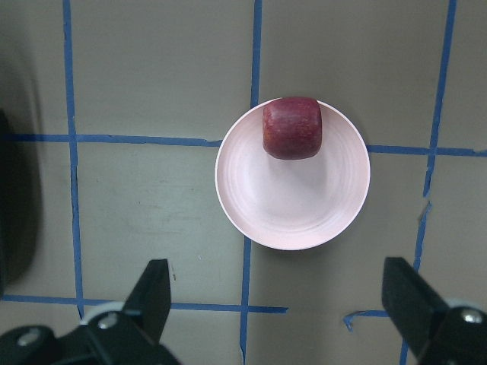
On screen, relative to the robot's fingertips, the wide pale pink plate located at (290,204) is higher.
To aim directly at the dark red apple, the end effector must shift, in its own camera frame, up.
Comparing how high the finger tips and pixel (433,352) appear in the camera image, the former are higher.
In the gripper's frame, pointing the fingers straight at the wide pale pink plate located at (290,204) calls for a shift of 1.4 inches to the right and 2.3 inches down.
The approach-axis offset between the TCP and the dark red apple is 9.6 inches.
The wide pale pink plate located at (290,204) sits 12.7 inches from the gripper's fingertips.
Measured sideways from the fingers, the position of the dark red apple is 1.1 inches to the right.
